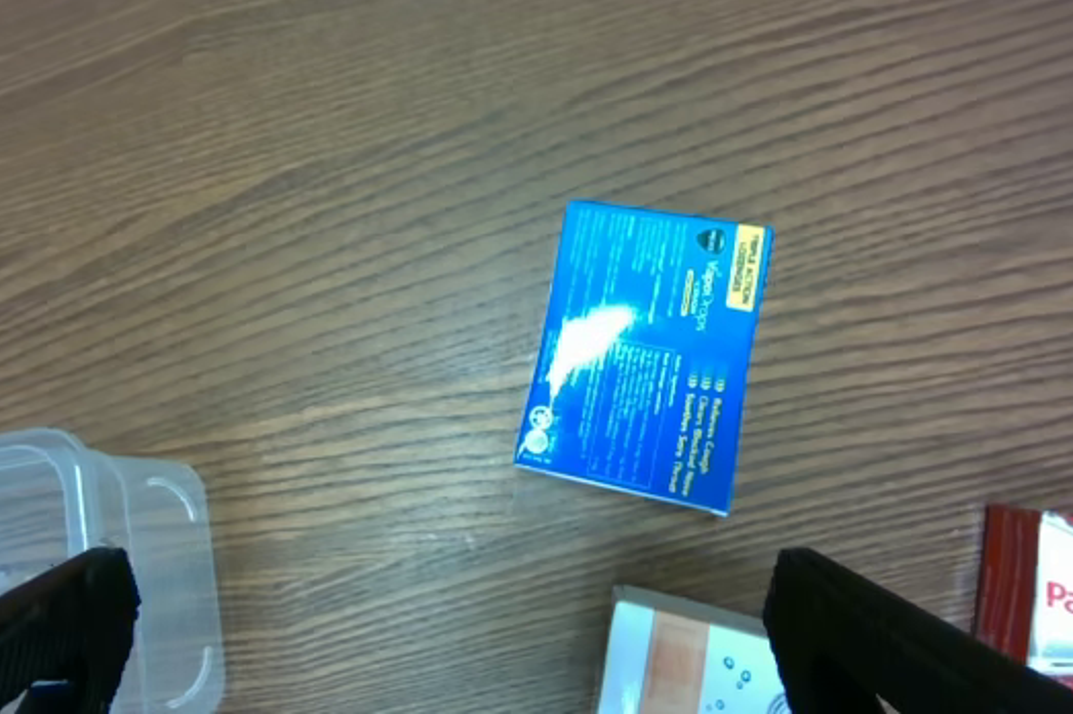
Query: Estimate the actual length of the blue box.
Result: 11.2 centimetres
Query: For a two-finger grasp, how wide is the blue box?
Result: 7.9 centimetres
Query: What distance separates the red pack from the camera?
Result: 22.3 centimetres
